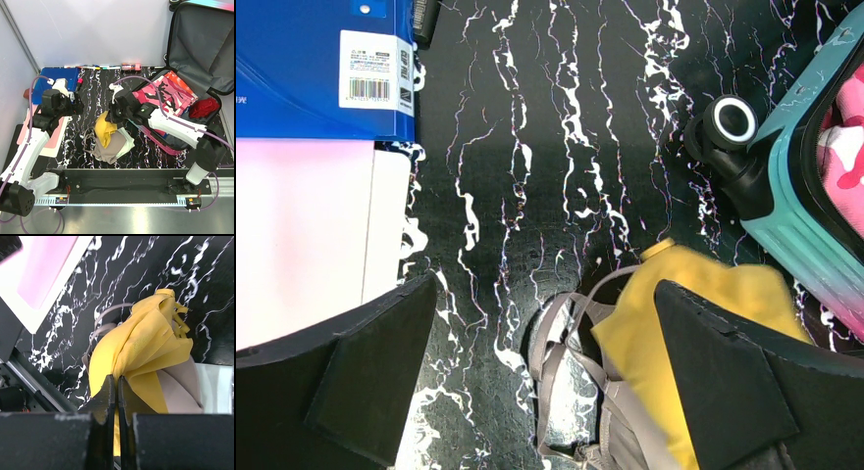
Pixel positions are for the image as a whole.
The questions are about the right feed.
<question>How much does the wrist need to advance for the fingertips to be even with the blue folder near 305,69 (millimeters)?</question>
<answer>216 millimeters</answer>
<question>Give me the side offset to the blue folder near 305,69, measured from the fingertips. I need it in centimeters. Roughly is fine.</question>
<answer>20 centimeters left</answer>
